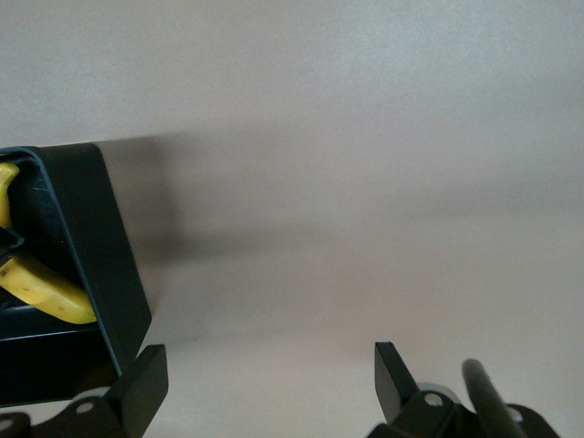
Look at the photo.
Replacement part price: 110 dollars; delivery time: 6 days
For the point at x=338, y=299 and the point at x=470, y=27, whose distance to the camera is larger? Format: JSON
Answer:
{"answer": "point at x=338, y=299"}
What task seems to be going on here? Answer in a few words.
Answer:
Moving fruit into or out of a container
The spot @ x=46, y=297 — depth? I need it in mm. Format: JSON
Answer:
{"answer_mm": 369}
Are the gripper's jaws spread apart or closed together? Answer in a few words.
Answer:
Spread apart
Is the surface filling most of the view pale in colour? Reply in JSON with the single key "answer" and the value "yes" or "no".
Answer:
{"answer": "yes"}
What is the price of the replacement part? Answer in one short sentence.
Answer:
The replacement part costs 110 dollars.
